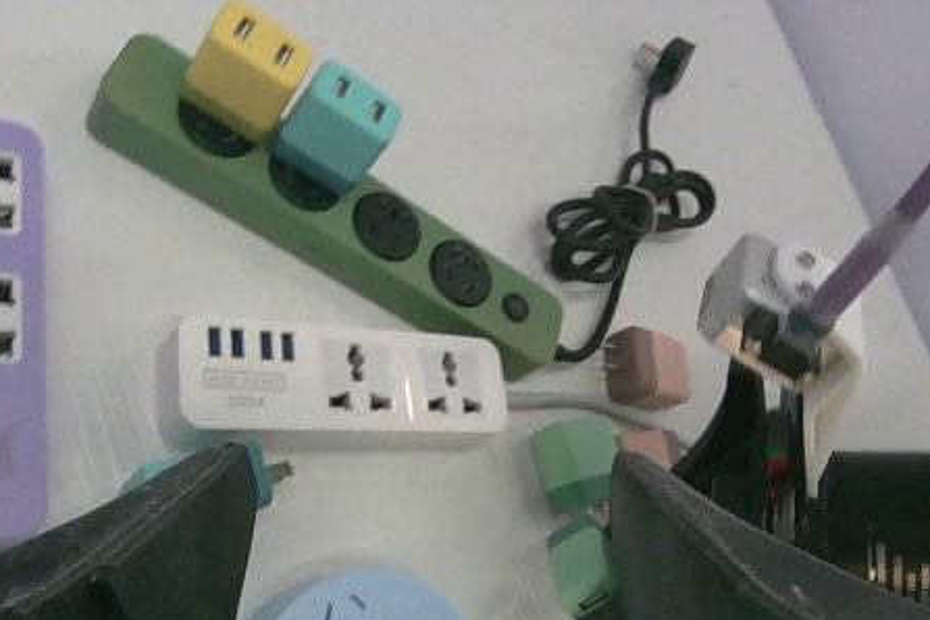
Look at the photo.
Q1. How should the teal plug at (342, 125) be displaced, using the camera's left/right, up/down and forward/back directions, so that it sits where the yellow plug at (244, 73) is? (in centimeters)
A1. 3.7 to the left / 1.6 up / 1.6 back

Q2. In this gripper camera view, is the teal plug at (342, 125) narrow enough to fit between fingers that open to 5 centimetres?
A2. Yes

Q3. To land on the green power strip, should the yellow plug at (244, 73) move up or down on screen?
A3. down

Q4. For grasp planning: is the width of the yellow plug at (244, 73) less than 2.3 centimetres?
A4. No

